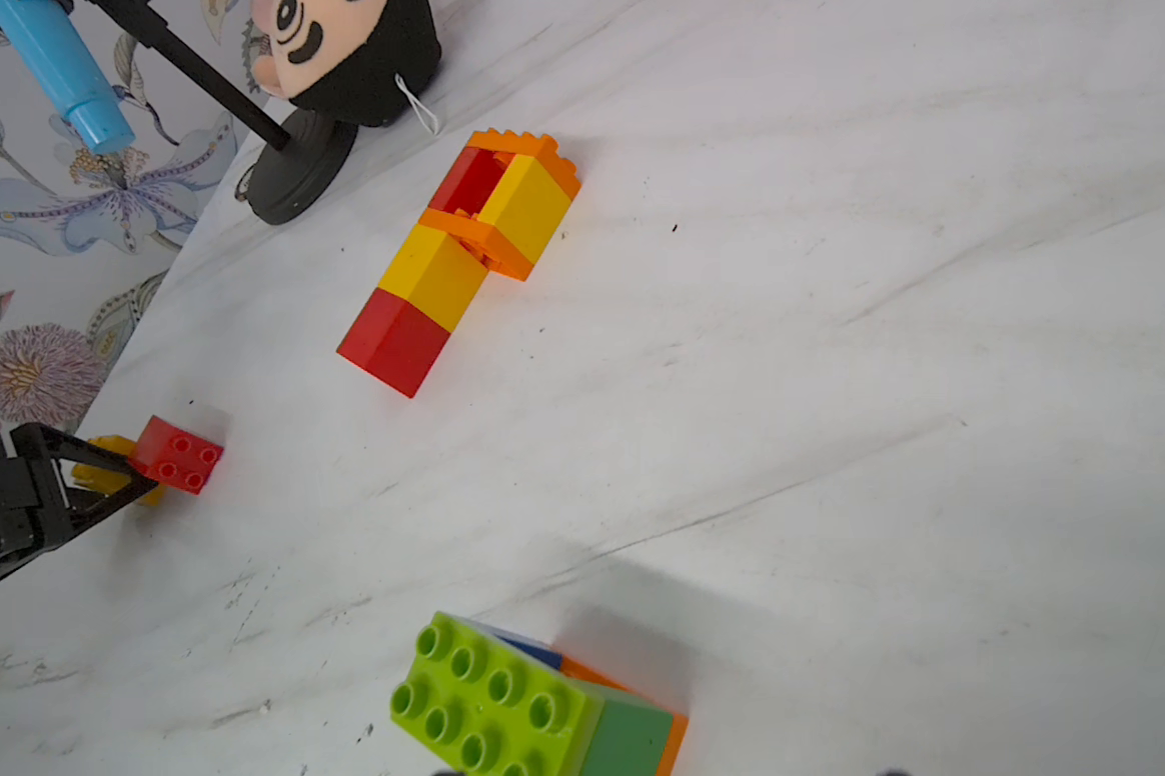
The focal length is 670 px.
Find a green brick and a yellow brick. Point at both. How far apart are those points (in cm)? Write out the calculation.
Green brick: pixel (632, 730), depth ≈ 19.0 cm
Yellow brick: pixel (438, 276), depth ≈ 34.3 cm
Gap across the image ≈ 18.7 cm
Depth gap = 34.3 - 19.0 = 15.3 cm
Total distance = √(gap across the image² + depth gap²) = √(18.7² + 15.3²) = 24.2 cm
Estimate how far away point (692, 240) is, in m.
0.296
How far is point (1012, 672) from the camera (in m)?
0.177
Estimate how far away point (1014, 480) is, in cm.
19.5
